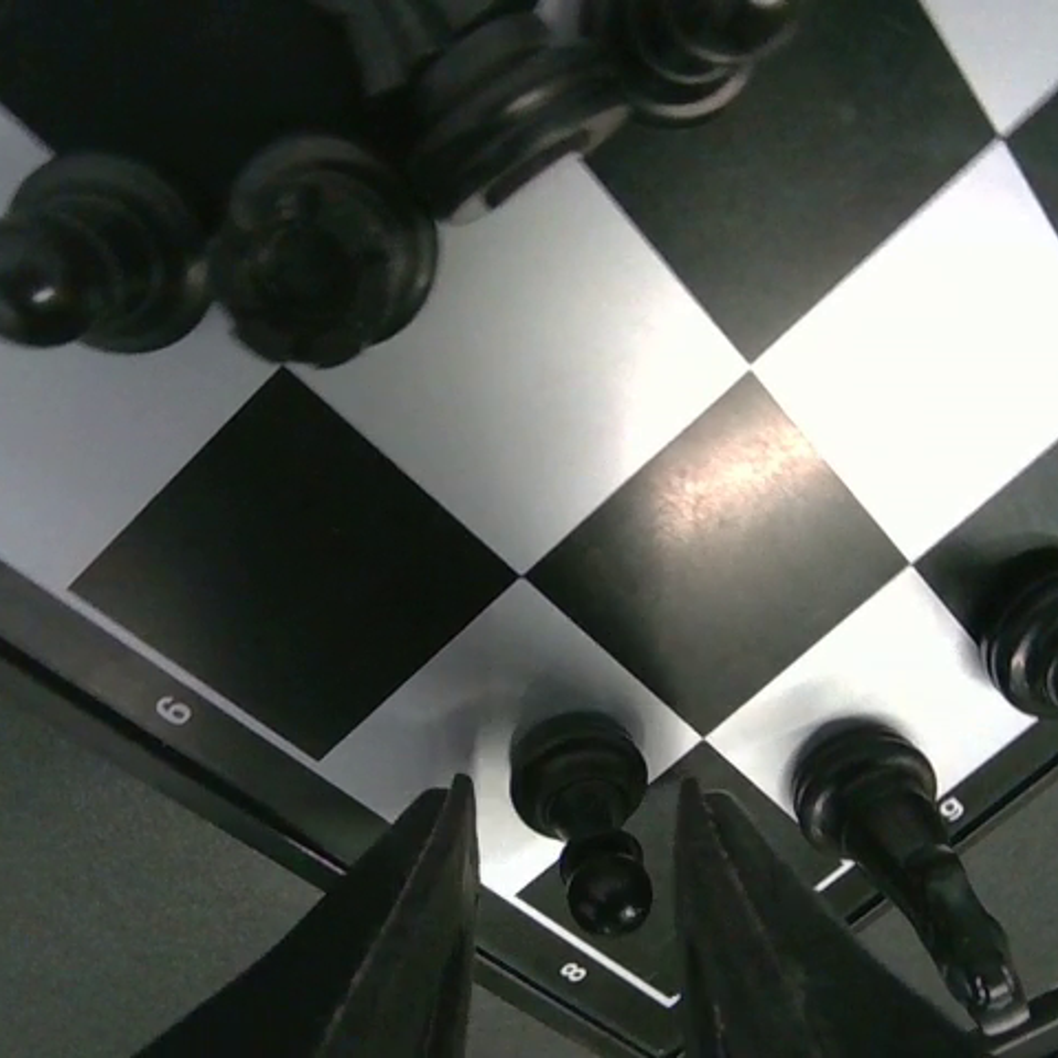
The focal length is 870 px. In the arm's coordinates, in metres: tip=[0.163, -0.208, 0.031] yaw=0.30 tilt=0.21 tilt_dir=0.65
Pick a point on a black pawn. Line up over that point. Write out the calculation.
Black pawn: at (583, 799)
Going straight down, the gripper lands at: (580, 833)
Error right in the picture ≈ 0.001 m
Error up in the picture ≈ 0.005 m
Picture right, in the arm's axes = (cos(yaw), sin(yaw)) = (cos(0.30), sin(0.30)) = (0.955, 0.296)
Picture up, in the arm's axes = (-sin(yaw), cos(yaw)) = (-0.296, 0.955)
Move = error right × picture right + error up × picture up = 0.001 × (0.955, 0.296) + 0.005 × (-0.296, 0.955) = (-0.001, 0.005) m
Goal = tip + move = (0.163, -0.208) + (-0.001, 0.005) = (0.162, -0.203) m
Distance to move = √((-0.001)² + 0.005²) = 0.005 m
Lined up before the move (within 0.02 m)? 0.005 < 0.02, so yes
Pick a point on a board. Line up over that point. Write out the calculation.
Board: at (704, 530)
Going straight down, the gripper lands at: (580, 833)
Error right in the picture ≈ 0.014 m
Error up in the picture ≈ 0.033 m
Picture right, in the arm's axes = (cos(yaw), sin(yaw)) = (cos(0.30), sin(0.30)) = (0.955, 0.296)
Picture up, in the arm's axes = (-sin(yaw), cos(yaw)) = (-0.296, 0.955)
Move = error right × picture right + error up × picture up = 0.014 × (0.955, 0.296) + 0.033 × (-0.296, 0.955) = (0.004, 0.036) m
Goal = tip + move = (0.163, -0.208) + (0.004, 0.036) = (0.167, -0.172) m
Distance to move = √(0.004² + 0.036²) = 0.036 m
Lined up before the move (within 0.02 m)? 0.036 ≥ 0.02, so no
